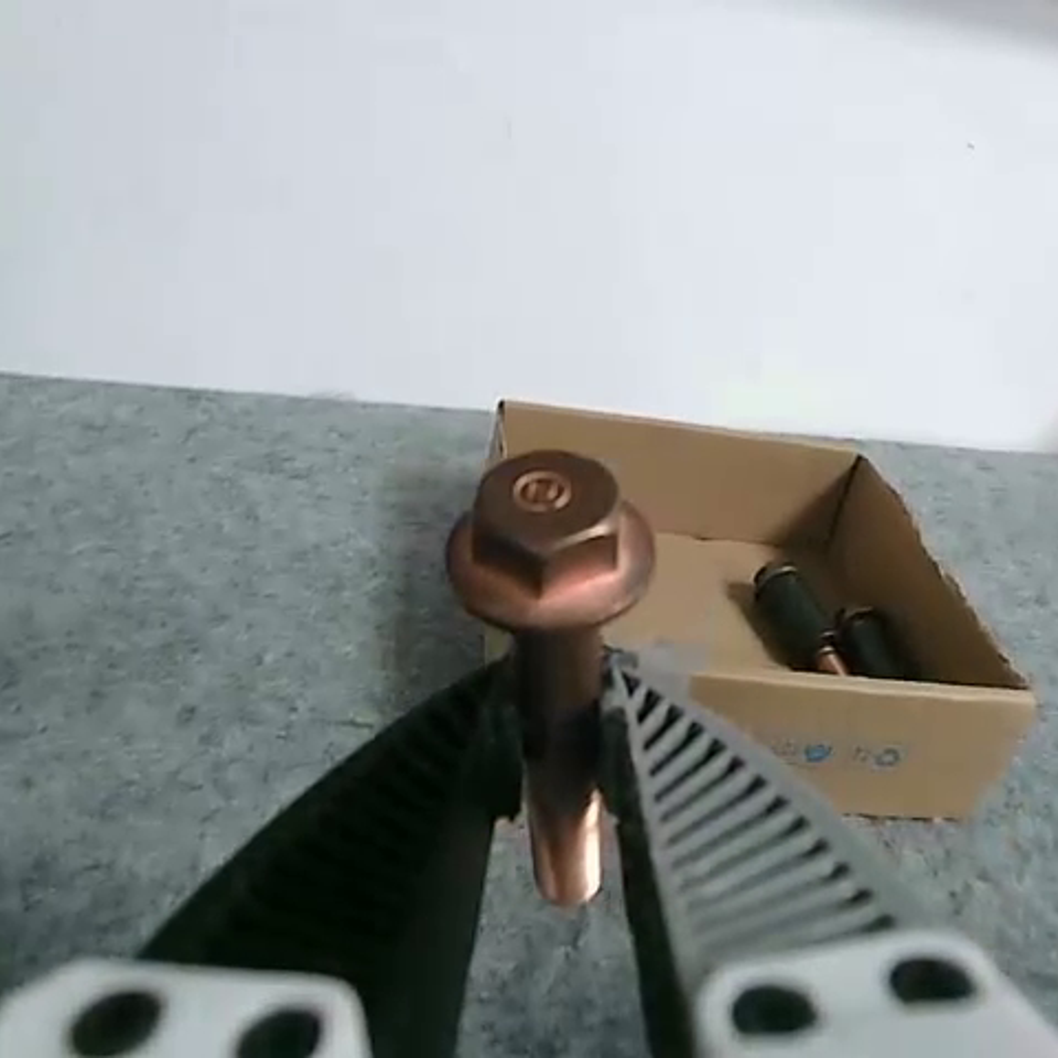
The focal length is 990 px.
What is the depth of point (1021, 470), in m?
0.55
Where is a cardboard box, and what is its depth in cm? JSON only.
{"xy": [730, 501], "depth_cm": 40.8}
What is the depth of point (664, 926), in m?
0.09
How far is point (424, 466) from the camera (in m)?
0.43
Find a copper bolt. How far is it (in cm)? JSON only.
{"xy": [549, 556], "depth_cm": 10.0}
